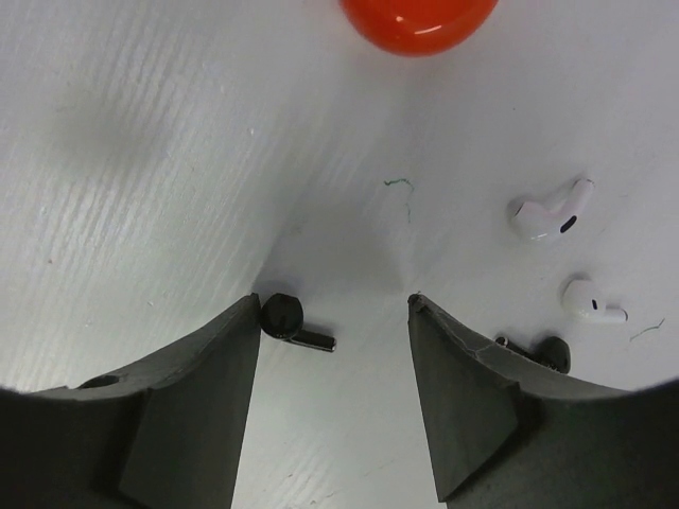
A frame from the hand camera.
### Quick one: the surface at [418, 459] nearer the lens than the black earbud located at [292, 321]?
nope

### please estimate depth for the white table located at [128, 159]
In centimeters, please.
From where the picture was taken, the white table located at [128, 159] is about 12.8cm away.

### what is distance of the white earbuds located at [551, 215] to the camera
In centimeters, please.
From the viewpoint of this photo, the white earbuds located at [551, 215] is 14.5cm away.

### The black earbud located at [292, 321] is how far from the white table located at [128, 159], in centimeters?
The distance from the white table located at [128, 159] to the black earbud located at [292, 321] is 7.5cm.

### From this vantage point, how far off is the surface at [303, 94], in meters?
The range from the camera to the surface at [303, 94] is 0.129m.

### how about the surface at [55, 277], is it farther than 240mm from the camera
nope

